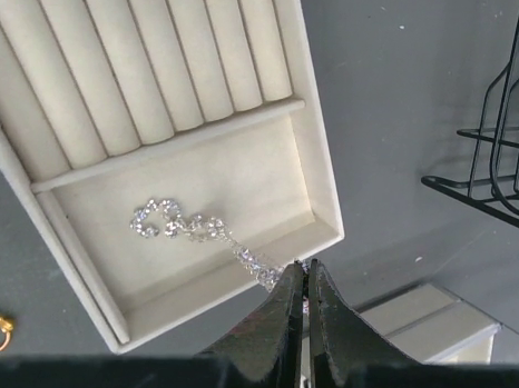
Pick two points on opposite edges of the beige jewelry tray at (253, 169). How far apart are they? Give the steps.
True size ≈ 13.3 cm
Edges: (27, 212), (318, 99)
Size in pixels = √((318 − 27)² + (212 − 99)²) = 312 px
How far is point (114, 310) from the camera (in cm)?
20.1
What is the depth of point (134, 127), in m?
0.188
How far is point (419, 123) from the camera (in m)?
0.292
